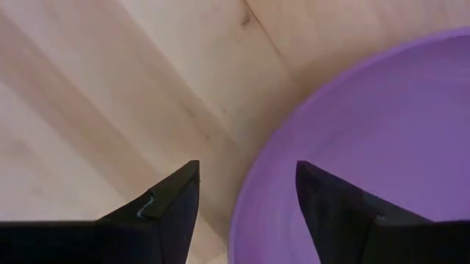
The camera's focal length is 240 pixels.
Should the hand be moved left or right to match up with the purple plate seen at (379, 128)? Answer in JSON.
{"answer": "right"}

